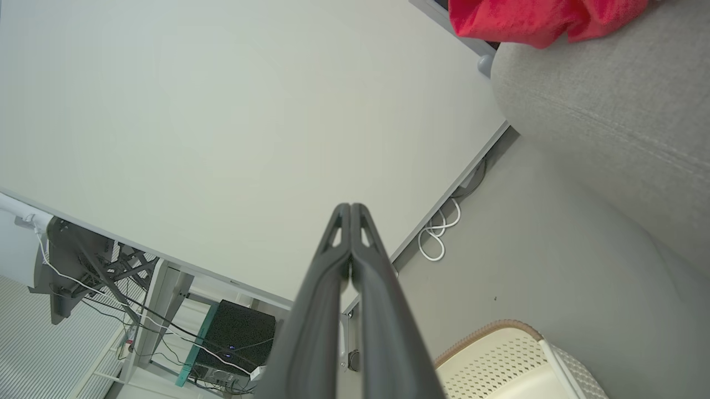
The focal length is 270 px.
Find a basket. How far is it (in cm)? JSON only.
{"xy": [499, 354], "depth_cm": 44.8}
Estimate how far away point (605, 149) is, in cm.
21.7
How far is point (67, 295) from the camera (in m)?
1.05
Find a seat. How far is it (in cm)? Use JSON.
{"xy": [615, 111], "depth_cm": 20.1}
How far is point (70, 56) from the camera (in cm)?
57.9
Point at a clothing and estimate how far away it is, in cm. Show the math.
Position in the image: (532, 19)
Opposite edges: (451, 24), (625, 24)
Size in the image = 625 - 451 = 174 px
Real size ~ 14.7 cm
Depth = focal length * real size / size in the image = 270 * 14.7 / 174 = 22.8 cm
